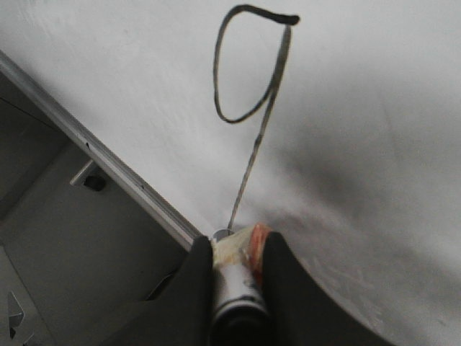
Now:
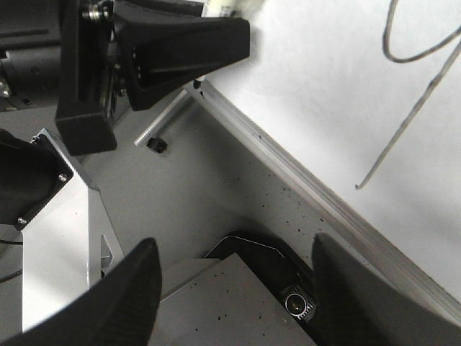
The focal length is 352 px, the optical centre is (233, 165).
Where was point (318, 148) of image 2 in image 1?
[188, 197]
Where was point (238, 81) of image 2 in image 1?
[116, 134]
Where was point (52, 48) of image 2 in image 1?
moved
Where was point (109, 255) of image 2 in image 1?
[20, 313]
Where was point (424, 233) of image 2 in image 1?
hidden
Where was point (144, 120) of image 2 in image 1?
[81, 158]
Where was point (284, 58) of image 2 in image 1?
[147, 114]
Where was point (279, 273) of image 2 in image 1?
hidden
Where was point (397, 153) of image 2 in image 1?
[245, 202]
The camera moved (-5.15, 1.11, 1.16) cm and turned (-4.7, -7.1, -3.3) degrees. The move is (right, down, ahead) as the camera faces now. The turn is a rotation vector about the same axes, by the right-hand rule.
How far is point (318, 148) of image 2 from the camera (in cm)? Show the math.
In image 1: (188, 197)
Lens distortion: small
With the camera's turn undone = (188, 197) rotated by (4.7, 7.1, 3.3) degrees = (231, 167)
Parallax in x = 231 - 318 = -87 px
Pixels from centre = 231 - 233 = -2 px
Depth = (focal length · move right - pixels from centre · move ahead) / parallax = (352 · (-5.15) - (-2) · 1.16) / (-87) = (-1812.8 - (-2.32)) / (-87) = -1810.48 / (-87) = 20.8 cm
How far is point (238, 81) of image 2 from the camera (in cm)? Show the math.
In image 1: (116, 134)
Lens distortion: small
With the camera's turn undone = (116, 134) rotated by (4.7, 7.1, 3.3) degrees = (164, 101)
Parallax in x = 164 - 238 = -74 px
Pixels from centre = 164 - 233 = -69 px
Depth = (focal length · move right - pixels from centre · move ahead) / parallax = (352 · (-5.15) - (-69) · 1.16) / (-74) = (-1812.8 - (-80.04)) / (-74) = -1732.76 / (-74) = 23.4 cm
